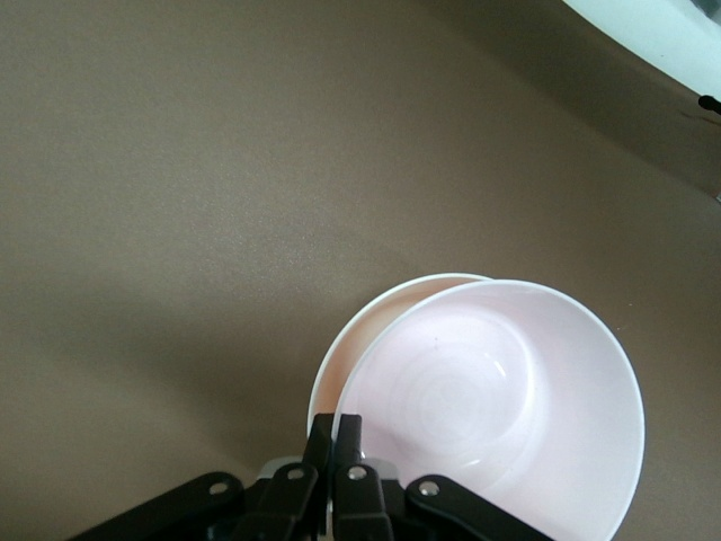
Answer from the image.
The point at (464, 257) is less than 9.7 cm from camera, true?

No

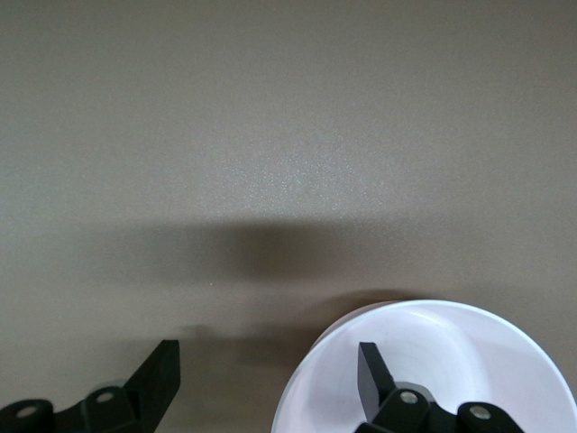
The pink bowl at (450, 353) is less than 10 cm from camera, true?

No

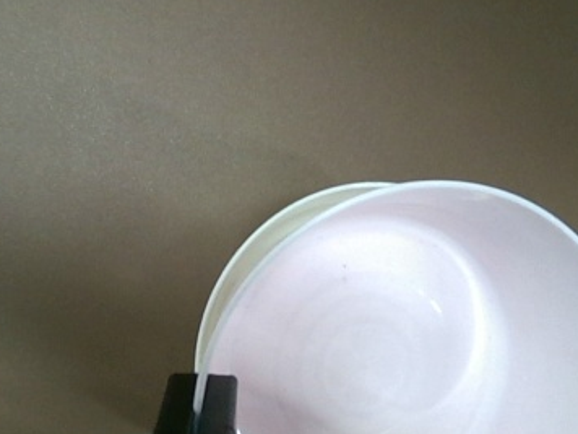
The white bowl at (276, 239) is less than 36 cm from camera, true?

Yes

